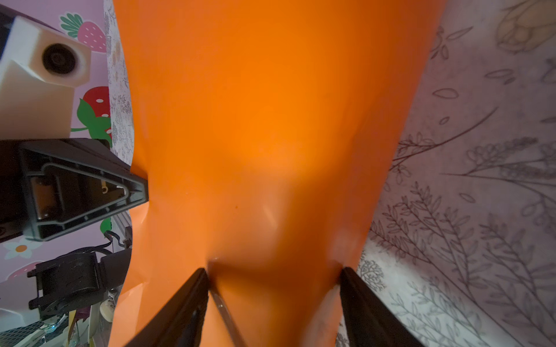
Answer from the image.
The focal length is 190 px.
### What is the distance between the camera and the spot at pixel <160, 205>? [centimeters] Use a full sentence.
The spot at pixel <160, 205> lies at roughly 13.0 centimetres from the camera.

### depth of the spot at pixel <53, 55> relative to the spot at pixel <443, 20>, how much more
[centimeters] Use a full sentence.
Behind the spot at pixel <443, 20>, at a greater camera distance, sits the spot at pixel <53, 55>, by 4.8 centimetres.

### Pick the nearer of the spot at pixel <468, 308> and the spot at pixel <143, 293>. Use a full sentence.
Comparing how far the spot at pixel <468, 308> and the spot at pixel <143, 293> are from the camera, the nearer is the spot at pixel <468, 308>.

